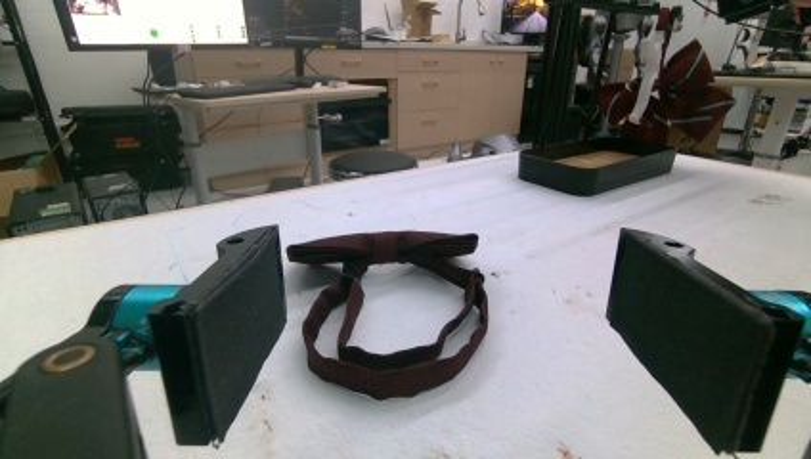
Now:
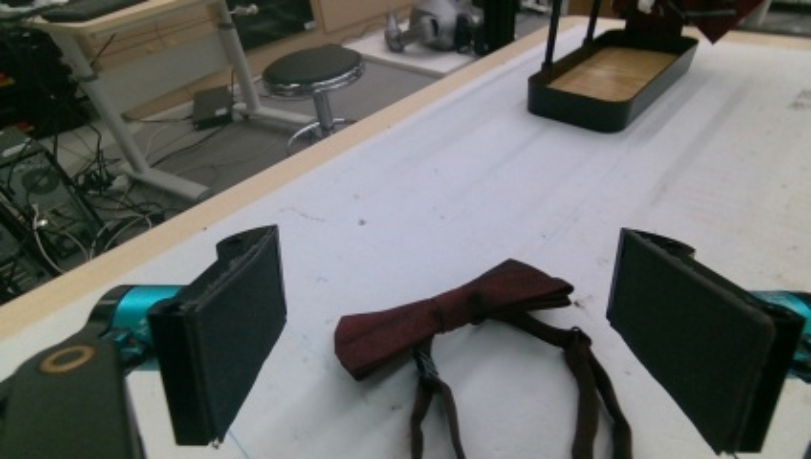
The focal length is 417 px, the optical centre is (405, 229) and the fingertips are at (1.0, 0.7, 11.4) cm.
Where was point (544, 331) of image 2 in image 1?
[452, 273]
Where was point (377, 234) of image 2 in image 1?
[358, 221]
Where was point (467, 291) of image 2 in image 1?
[398, 233]
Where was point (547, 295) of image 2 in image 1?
[456, 239]
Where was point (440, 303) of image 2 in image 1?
[375, 236]
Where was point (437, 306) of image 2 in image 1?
[371, 237]
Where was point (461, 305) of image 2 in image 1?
[391, 240]
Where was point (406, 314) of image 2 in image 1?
[347, 237]
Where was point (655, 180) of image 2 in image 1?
[602, 223]
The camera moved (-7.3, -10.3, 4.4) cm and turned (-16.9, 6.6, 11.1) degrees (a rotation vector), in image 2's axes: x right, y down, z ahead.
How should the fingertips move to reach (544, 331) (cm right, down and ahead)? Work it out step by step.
Match in image 1: (452, 273)
Lens distortion: small
Corrected for the turn = (452, 273) rotated by (16.9, -6.6, -11.1) degrees = (400, 144)
Disparity in y = 144 - 331 = -187 px
Pixels from centre = 144 - 229 = -85 px
Depth = (focal length * move down - pixels from centre * move ahead) / disparity = (417 * (-10.3) - (-85) * 4.4) / (-187) = (-4295.1 - (-374)) / (-187) = -3921.1 / (-187) = 21.0 cm
Right of the camera = (x - centre x) * depth / focal length = (544 - 405) * 21.0 / 417 = 7.0 cm
Down from the camera = (y - centre y) * depth / focal length = (331 - 229) * 21.0 / 417 = 5.1 cm
Offset = (right, down, depth) - fingertips = (7.0, 5.1, 21.0) - (1.0, 0.7, 11.4) = (6.0, 4.4, 9.6) cm
Is that point where the fingertips would close? no
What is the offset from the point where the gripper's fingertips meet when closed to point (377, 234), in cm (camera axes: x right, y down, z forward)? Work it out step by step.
Match in image 1: (358, 221)
Lens distortion: small
Corrected for the turn = (358, 221) rotated by (16.9, -6.6, -11.1) degrees = (292, 108)
Disparity in y = 108 - 234 = -126 px
Pixels from centre = 108 - 229 = -121 px
Depth = (focal length * move down - pixels from centre * move ahead) / disparity = (417 * (-10.3) - (-121) * 4.4) / (-126) = (-4295.1 - (-532.4)) / (-126) = -3762.7 / (-126) = 29.9 cm
Right of the camera = (x - centre x) * depth / focal length = (377 - 405) * 29.9 / 417 = -2.0 cm
Down from the camera = (y - centre y) * depth / focal length = (234 - 229) * 29.9 / 417 = 0.4 cm
Offset = (right, down, depth) - fingertips = (-2.0, 0.4, 29.9) - (1.0, 0.7, 11.4) = (-3.0, -0.3, 18.5) cm
Is that point where the fingertips would close? no
